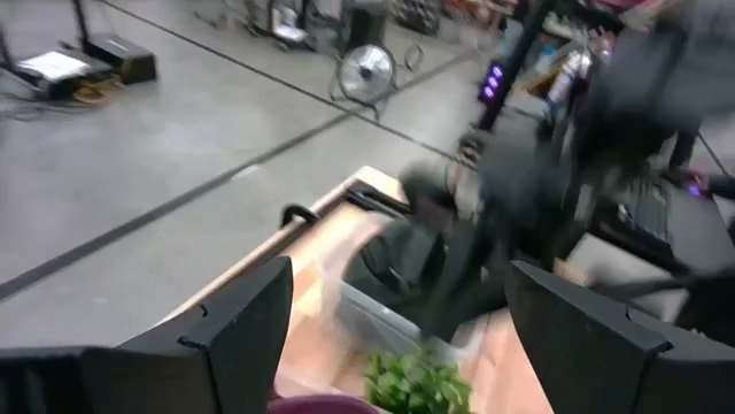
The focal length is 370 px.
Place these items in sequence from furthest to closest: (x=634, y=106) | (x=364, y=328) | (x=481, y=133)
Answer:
(x=481, y=133)
(x=364, y=328)
(x=634, y=106)

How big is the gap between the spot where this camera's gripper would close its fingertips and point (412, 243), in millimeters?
478

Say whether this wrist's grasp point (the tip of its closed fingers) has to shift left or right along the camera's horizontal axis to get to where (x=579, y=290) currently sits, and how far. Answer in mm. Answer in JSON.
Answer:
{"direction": "right", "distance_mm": 37}

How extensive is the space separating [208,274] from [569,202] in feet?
5.599

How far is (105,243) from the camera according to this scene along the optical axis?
1688 mm

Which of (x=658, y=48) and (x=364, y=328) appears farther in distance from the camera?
(x=364, y=328)

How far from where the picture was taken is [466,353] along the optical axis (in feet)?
1.536

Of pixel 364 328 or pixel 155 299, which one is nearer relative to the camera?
pixel 364 328

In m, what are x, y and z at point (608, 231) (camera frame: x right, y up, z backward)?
(0.654, -0.058, -1.017)

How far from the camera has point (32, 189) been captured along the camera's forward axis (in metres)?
1.860

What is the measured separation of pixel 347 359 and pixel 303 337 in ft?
0.261

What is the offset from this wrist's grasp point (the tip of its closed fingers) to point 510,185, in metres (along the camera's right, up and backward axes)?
(0.080, 0.035, -0.130)

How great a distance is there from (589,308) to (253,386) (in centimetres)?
7.2

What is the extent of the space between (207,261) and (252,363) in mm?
1829

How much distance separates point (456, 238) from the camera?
286 mm

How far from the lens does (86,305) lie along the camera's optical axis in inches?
56.01

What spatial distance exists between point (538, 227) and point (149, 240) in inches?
75.48

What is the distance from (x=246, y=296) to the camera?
0.256 feet

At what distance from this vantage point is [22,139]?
2.150 m

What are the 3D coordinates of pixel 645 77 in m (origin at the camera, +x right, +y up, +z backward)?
(0.154, 0.074, -0.206)

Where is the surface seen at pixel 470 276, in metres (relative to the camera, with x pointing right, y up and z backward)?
(0.072, -0.048, -0.269)

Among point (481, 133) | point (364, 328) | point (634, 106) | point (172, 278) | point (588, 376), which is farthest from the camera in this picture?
point (172, 278)

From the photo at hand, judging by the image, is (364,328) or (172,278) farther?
(172,278)

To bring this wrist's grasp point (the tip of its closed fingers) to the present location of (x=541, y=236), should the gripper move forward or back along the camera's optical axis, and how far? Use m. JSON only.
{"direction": "forward", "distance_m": 0.140}

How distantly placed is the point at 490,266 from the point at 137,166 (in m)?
2.447

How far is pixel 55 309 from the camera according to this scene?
137.8 centimetres

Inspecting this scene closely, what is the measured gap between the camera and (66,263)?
61.23 inches
